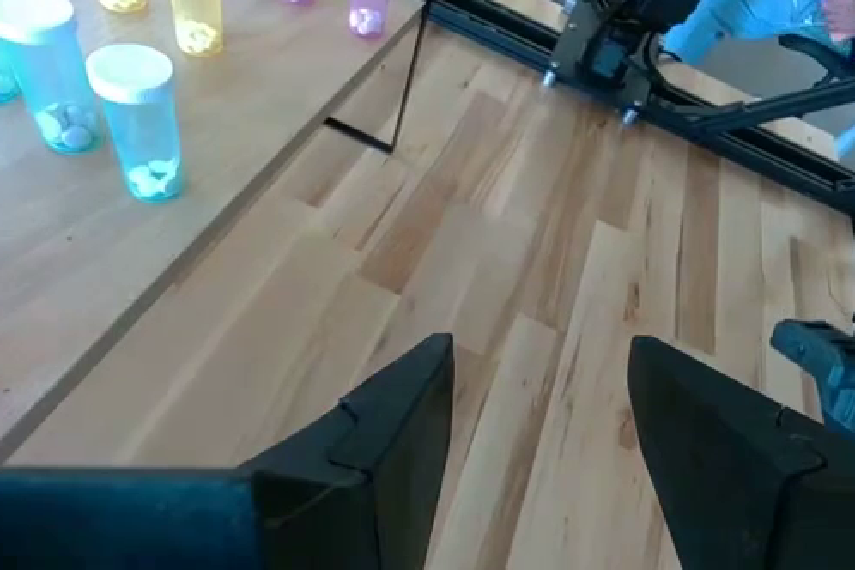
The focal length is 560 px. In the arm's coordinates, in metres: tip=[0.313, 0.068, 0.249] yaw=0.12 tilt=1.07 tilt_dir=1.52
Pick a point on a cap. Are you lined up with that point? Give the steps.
Cap: pixel (129, 71)
Where the gripper would land, going straight down: below the picture
Gap right in the picture ≈ -0.132 m
Gap up in the picture ≈ 0.121 m
Picture right, in the arm's axes = (cos(yaw), sin(yaw)) = (cos(0.12), sin(0.12)) = (0.993, 0.120)
Picture up, in the arm's axes = (-sin(yaw), cos(yaw)) = (-0.120, 0.993)
Move = gap right · picture right + gap up · picture up = -0.132 · (0.993, 0.120) + 0.121 · (-0.120, 0.993) = (-0.146, 0.104) m
Target = tip + move = (0.313, 0.068) + (-0.146, 0.104) = (0.167, 0.172) m
Length of the move = √((-0.146)² + 0.104²) = 0.179 m
Lined up (within 0.02 m)? 0.179 ≥ 0.02, so no
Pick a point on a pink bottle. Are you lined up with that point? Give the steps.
Pink bottle: pixel (363, 19)
Where the gripper would land, going straight down: below the picture
Gap right in the picture ≈ -0.072 m
Gap up in the picture ≈ 0.286 m
Picture right, in the arm's axes = (cos(yaw), sin(yaw)) = (cos(0.12), sin(0.12)) = (0.993, 0.120)
Picture up, in the arm's axes = (-sin(yaw), cos(yaw)) = (-0.120, 0.993)
Move = gap right · picture right + gap up · picture up = -0.072 · (0.993, 0.120) + 0.286 · (-0.120, 0.993) = (-0.106, 0.275) m
Target = tip + move = (0.313, 0.068) + (-0.106, 0.275) = (0.207, 0.343) m
Length of the move = √((-0.106)² + 0.275²) = 0.295 m
Lined up (within 0.02 m)? 0.295 ≥ 0.02, so no
